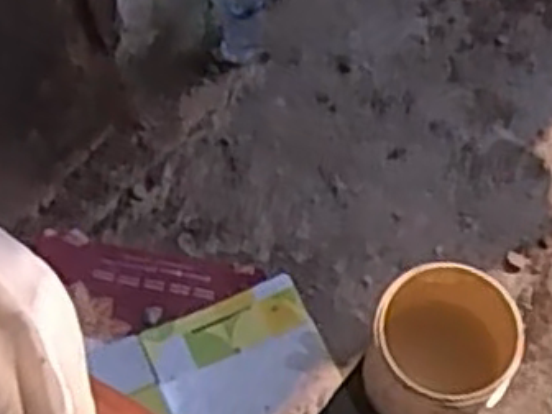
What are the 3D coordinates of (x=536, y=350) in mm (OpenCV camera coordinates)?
(356, 197, 1403)

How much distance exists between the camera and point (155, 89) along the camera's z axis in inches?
61.01

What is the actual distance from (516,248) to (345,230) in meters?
0.243

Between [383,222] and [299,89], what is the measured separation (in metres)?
0.254

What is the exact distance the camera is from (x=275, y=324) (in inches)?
55.68

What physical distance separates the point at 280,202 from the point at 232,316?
7.35 inches

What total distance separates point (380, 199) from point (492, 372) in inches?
14.40

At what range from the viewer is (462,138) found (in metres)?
1.537

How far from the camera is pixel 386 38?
160.9cm

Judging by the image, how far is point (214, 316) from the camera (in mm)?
1422

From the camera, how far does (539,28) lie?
5.278 feet

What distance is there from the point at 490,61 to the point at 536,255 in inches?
12.71

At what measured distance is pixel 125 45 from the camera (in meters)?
1.467

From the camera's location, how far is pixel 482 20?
1.613 meters

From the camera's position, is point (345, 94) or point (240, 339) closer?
point (240, 339)

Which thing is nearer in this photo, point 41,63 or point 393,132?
point 41,63

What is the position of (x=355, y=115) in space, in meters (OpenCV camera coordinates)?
(0.120, -0.137, 1.559)

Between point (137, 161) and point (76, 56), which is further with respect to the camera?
point (137, 161)

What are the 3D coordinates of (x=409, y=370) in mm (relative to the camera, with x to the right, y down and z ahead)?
(159, 193, 1223)

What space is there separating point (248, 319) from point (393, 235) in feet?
0.780

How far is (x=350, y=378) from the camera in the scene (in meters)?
1.385
